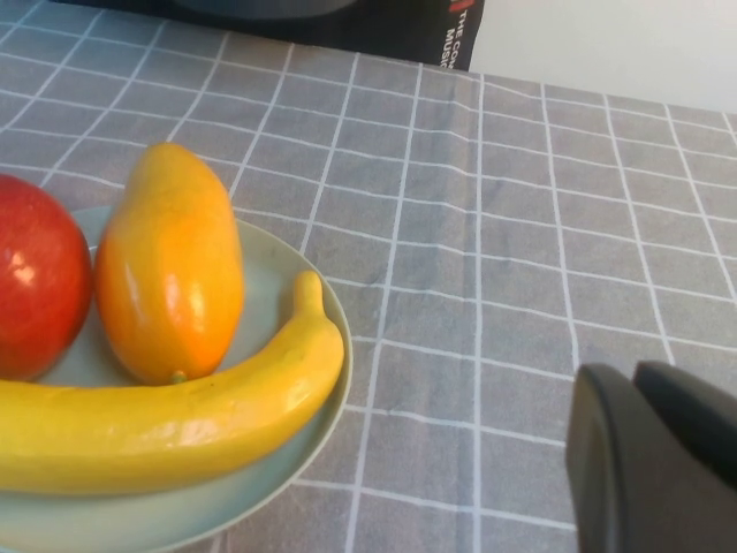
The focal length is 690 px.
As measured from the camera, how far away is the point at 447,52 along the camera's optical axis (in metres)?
0.543

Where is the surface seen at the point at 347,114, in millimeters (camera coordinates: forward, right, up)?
(473, -8, 116)

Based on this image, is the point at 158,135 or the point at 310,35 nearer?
the point at 158,135

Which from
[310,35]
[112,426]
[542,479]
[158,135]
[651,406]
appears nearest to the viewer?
[651,406]

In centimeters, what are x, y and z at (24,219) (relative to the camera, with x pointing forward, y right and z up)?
(27.6, -13.2, 2.6)

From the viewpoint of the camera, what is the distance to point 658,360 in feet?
1.158

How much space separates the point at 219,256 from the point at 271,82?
9.28 inches

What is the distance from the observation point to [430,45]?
53.8cm

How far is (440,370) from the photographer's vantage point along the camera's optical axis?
0.326 meters

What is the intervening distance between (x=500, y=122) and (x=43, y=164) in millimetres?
302

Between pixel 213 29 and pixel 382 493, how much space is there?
1.278 ft

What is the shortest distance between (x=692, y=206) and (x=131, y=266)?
0.363 m

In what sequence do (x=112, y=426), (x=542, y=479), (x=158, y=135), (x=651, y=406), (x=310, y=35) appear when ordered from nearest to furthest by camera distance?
1. (x=651, y=406)
2. (x=112, y=426)
3. (x=542, y=479)
4. (x=158, y=135)
5. (x=310, y=35)

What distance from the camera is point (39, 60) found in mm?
458

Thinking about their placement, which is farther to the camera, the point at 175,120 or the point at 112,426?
the point at 175,120

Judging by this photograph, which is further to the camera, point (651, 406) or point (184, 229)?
point (184, 229)

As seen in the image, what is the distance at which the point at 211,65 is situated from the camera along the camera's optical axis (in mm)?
489

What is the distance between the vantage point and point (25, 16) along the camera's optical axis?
49.2cm

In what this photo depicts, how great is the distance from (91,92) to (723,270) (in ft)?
1.321

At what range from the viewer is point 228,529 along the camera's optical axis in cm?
25.4

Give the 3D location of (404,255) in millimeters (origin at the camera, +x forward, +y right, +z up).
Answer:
(380, 25, 16)

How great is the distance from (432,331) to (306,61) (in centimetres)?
26.6

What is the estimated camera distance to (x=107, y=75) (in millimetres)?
459
